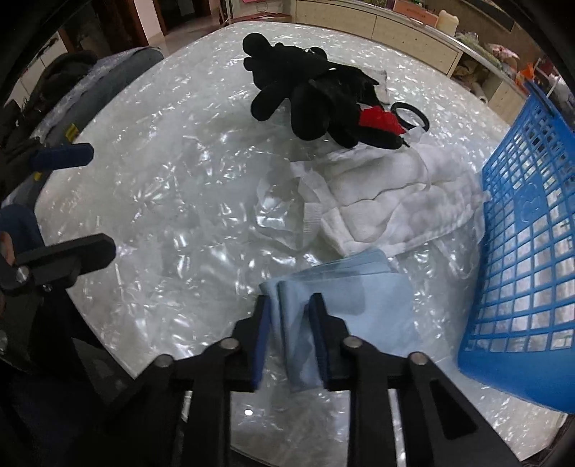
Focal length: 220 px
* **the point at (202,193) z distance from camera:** 13.8 cm
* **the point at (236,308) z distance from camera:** 11.6 cm
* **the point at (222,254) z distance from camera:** 12.5 cm
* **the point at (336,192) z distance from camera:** 13.8 cm
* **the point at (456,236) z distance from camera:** 12.9 cm
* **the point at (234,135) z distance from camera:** 15.6 cm
